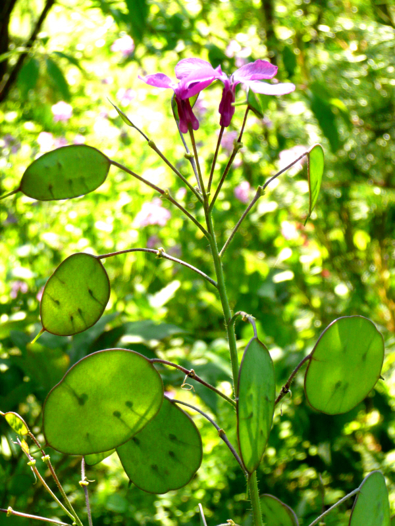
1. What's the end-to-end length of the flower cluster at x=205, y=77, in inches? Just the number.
1.9
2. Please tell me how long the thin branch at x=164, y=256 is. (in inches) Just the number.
1.6
